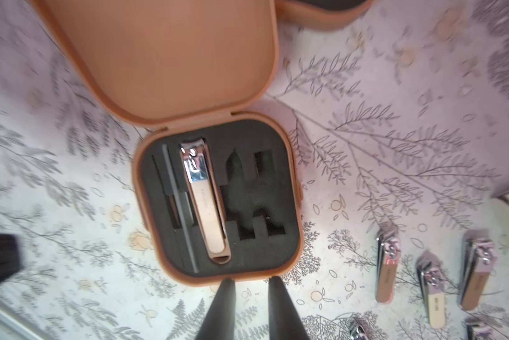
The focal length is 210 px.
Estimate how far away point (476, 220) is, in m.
0.147
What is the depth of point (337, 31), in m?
0.131
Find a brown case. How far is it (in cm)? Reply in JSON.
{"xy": [173, 54], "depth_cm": 11.9}
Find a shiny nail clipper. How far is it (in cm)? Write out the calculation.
Location: (204, 193)
Opposite edges: (191, 141), (223, 263)
Apparent size = sqrt((223 - 191)**2 + (263 - 141)**2) = 126 px
Real size ~ 8.7 cm
Depth = focal length * real size / apparent size = 210 * 8.7 / 126 = 14.5 cm
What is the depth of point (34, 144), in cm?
16.5
